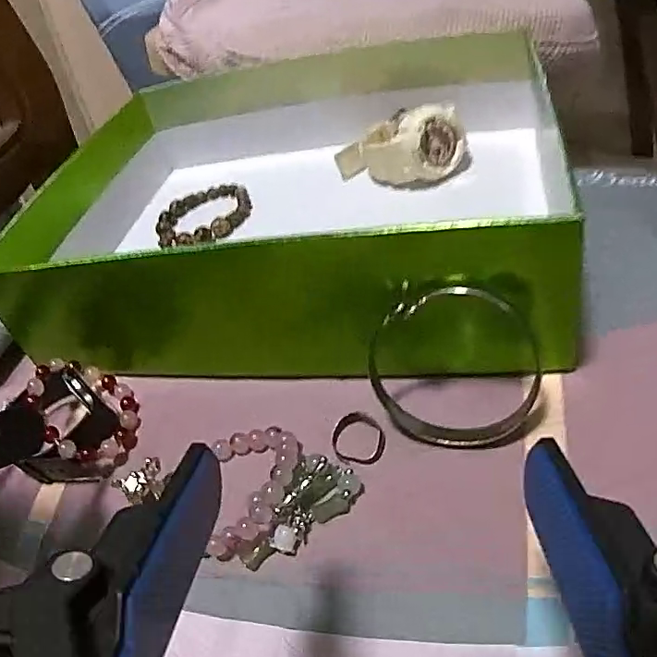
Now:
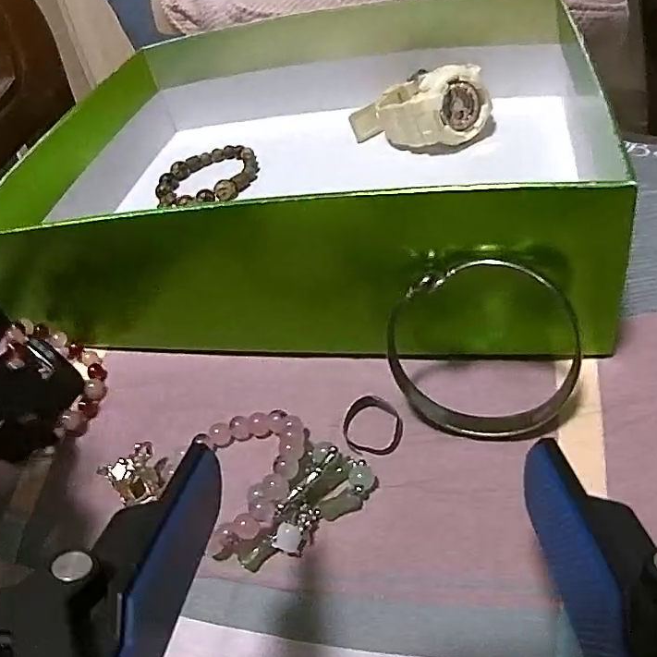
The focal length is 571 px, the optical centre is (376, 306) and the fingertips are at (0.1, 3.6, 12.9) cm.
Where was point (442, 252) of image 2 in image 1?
[415, 283]
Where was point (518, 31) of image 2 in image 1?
[492, 70]
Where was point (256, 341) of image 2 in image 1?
[251, 366]
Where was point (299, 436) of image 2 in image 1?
[292, 449]
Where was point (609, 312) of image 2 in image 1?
[568, 332]
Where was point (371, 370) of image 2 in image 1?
[355, 389]
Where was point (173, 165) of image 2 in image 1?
[171, 204]
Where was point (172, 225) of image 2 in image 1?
[172, 261]
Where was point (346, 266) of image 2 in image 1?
[330, 297]
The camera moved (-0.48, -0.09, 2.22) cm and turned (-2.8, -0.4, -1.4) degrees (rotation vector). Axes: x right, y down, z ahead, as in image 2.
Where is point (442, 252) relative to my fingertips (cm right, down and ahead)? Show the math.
Same point in image 1: (415, 283)
Lens distortion: small
With the camera's turn undone = (415, 283) rotated by (2.8, 0.4, 1.4) degrees = (420, 256)
Shift in x = 420 - 442 = -22 px
Pixels from centre = 420 - 376 = 44 px
Depth = (focal length × move right - pixels from centre × move ahead) / shift = (571 × (-0.48) - 44 × 2.22) / (-22) = (-274.08 - 97.68) / (-22) = -371.76 / (-22) = 16.9 cm
Right of the camera = (x - centre x) × depth / focal length = (442 - 376) × 16.9 / 571 = 2.0 cm
Down from the camera = (y - centre y) × depth / focal length = (252 - 306) × 16.9 / 571 = -1.6 cm
From the fingertips = (right, down, depth) - fingertips = (2.0, -1.6, 16.9) - (0.1, 3.6, 12.9) = (1.9, -5.2, 4.0) cm
Between the fingers? no
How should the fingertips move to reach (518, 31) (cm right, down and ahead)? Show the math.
Same point in image 1: (492, 70)
Lens distortion: too large to triangulate
Depth ≈ 29.4 cm
Right of the camera ≈ 8.2 cm
Down from the camera ≈ -15.8 cm
From the fingertips = (right, down, depth) - fingertips = (8.2, -15.8, 29.4) - (0.1, 3.6, 12.9) = (8.1, -19.4, 16.5) cm
Between the fingers? no
